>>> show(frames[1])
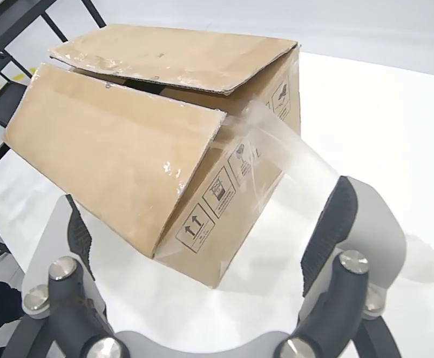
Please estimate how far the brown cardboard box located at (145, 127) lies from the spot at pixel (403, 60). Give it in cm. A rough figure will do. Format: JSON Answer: {"estimate_cm": 135}
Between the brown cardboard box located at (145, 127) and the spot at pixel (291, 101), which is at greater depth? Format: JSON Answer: {"estimate": "spot at pixel (291, 101)"}
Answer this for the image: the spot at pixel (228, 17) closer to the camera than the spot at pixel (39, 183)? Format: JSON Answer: {"estimate": false}
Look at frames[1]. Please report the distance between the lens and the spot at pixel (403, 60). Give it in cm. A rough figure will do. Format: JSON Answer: {"estimate_cm": 111}
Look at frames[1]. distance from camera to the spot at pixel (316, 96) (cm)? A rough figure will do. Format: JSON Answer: {"estimate_cm": 41}
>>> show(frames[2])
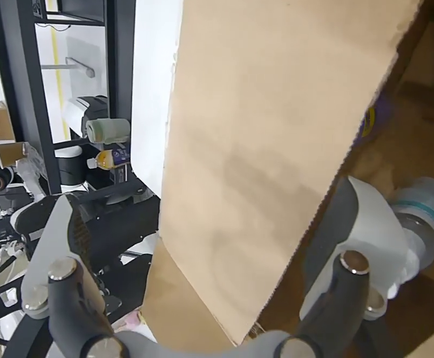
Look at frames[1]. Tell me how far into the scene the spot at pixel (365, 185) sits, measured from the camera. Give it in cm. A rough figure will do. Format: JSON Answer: {"estimate_cm": 9}
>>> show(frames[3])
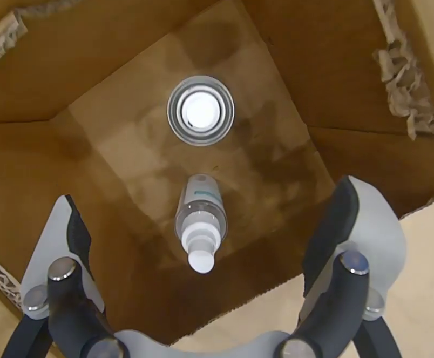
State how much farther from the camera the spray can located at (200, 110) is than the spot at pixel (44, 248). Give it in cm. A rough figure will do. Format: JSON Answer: {"estimate_cm": 7}
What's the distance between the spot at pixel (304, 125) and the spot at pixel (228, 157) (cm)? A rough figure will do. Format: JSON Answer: {"estimate_cm": 8}
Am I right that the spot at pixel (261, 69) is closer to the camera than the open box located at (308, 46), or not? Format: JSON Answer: {"estimate": false}
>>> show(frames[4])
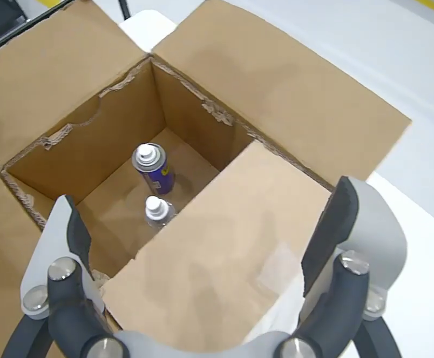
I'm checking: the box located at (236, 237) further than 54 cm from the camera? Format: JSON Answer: {"estimate": false}
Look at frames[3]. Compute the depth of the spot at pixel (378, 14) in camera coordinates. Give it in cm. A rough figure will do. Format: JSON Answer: {"estimate_cm": 11}
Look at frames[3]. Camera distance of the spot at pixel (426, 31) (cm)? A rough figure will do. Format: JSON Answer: {"estimate_cm": 10}
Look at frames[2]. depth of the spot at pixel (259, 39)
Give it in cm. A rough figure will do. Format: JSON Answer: {"estimate_cm": 11}
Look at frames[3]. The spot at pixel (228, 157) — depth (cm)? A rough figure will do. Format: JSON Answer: {"estimate_cm": 27}
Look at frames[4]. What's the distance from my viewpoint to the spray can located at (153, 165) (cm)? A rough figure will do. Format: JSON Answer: {"estimate_cm": 34}
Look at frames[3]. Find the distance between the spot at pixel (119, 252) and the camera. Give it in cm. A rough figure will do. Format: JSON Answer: {"estimate_cm": 24}
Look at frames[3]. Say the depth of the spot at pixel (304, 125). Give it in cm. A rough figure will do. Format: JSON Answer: {"estimate_cm": 26}
